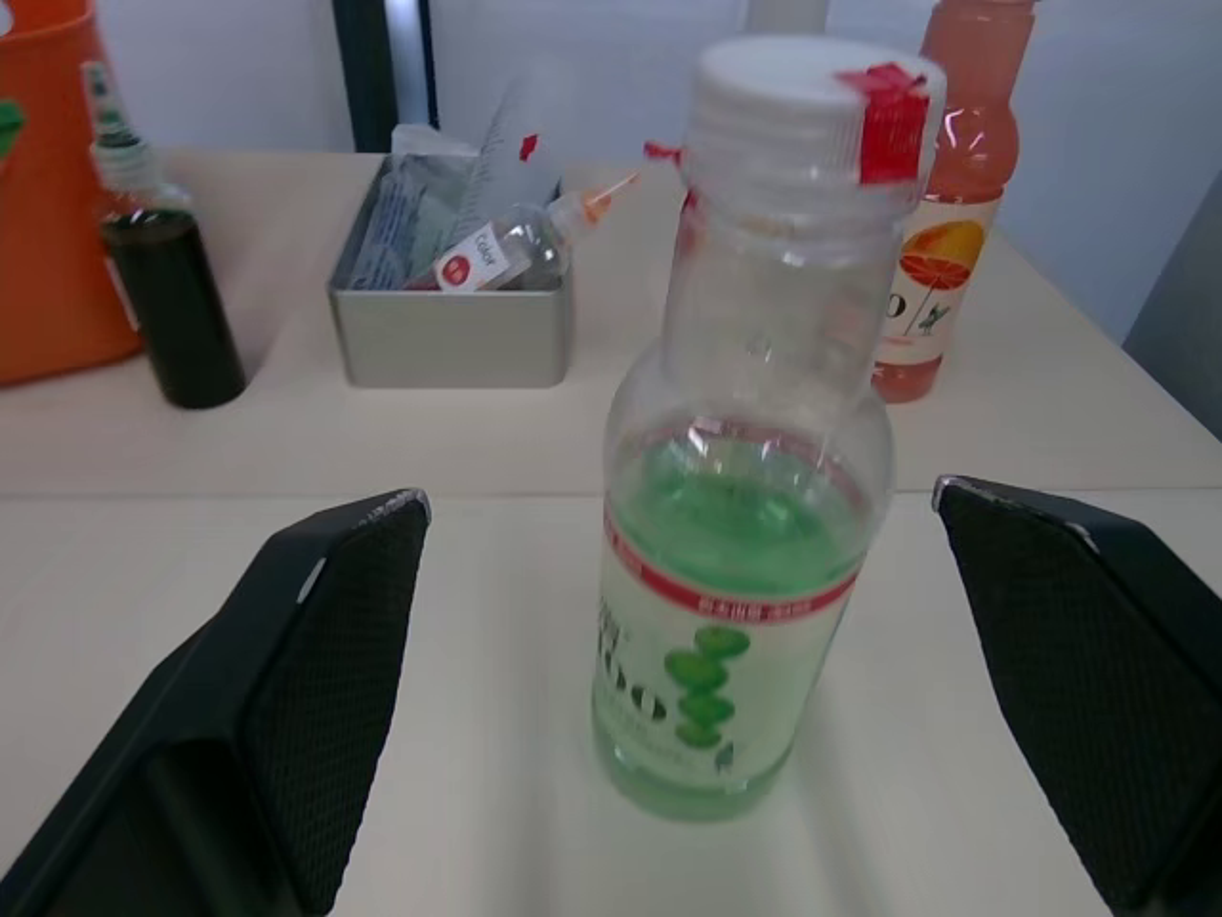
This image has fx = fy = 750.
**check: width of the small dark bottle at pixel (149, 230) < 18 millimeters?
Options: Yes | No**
No

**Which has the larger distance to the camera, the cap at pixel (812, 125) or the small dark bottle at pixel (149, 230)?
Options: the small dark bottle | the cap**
the small dark bottle

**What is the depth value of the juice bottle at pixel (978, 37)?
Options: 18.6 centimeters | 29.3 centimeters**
29.3 centimeters

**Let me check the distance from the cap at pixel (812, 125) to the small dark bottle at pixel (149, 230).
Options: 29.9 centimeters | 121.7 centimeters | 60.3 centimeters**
29.9 centimeters

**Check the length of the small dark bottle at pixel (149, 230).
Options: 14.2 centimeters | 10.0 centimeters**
14.2 centimeters

